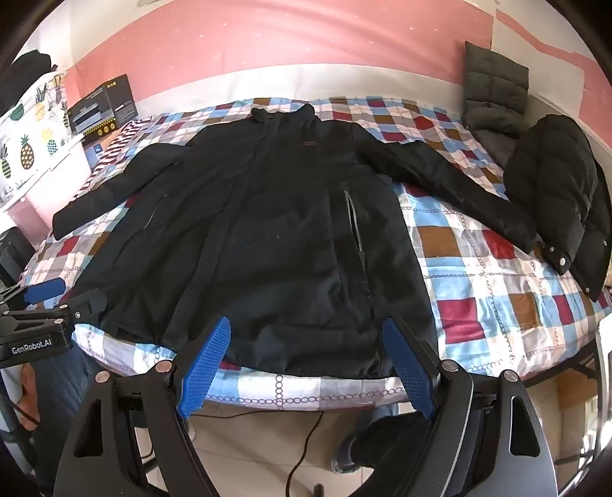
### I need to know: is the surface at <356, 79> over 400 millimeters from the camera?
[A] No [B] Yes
[B]

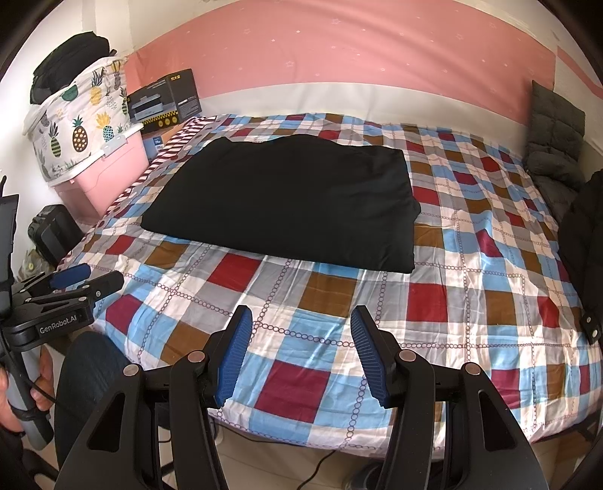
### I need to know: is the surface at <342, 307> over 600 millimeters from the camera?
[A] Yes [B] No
[B]

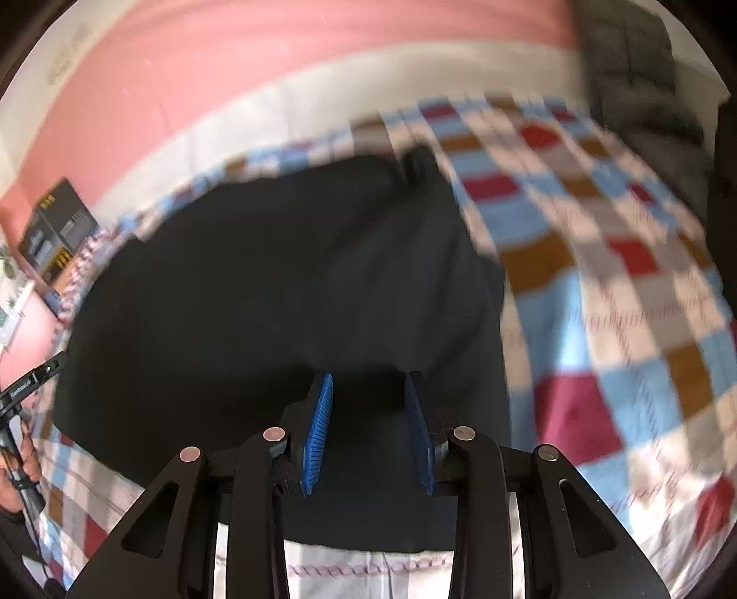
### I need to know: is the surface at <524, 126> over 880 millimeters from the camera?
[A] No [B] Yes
[A]

